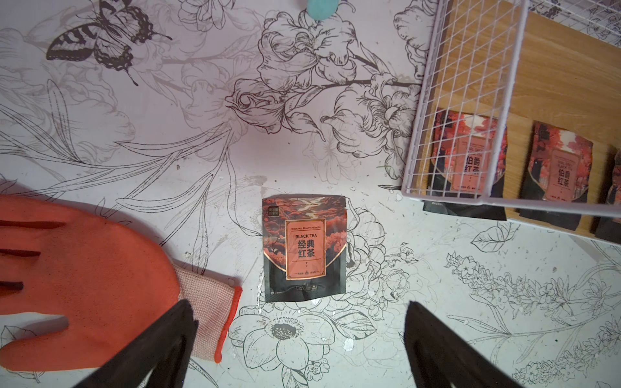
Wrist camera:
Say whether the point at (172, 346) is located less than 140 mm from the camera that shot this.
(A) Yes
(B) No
A
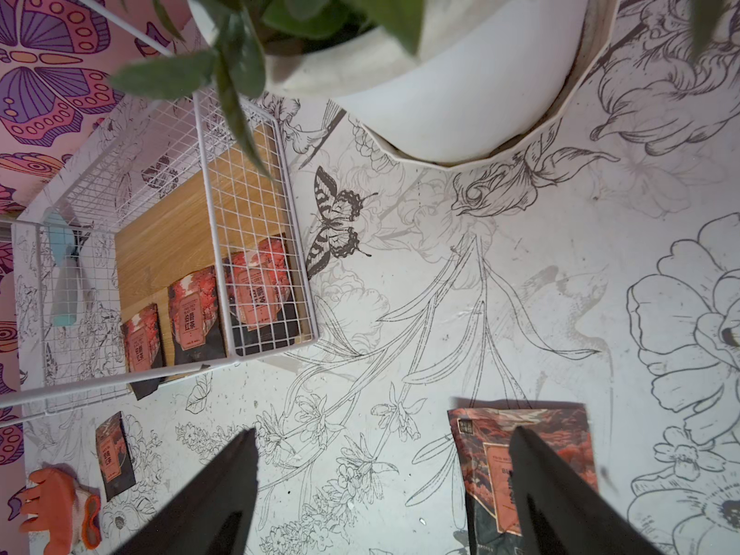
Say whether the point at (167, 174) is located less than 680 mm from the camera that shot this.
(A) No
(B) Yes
B
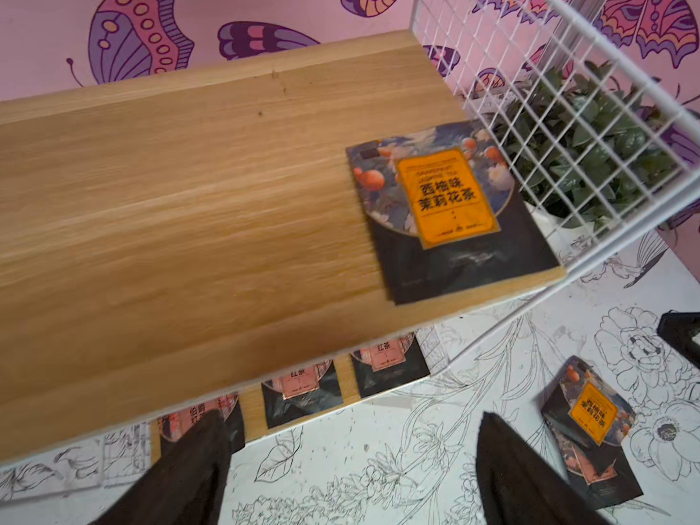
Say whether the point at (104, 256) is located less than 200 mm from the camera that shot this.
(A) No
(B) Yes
B
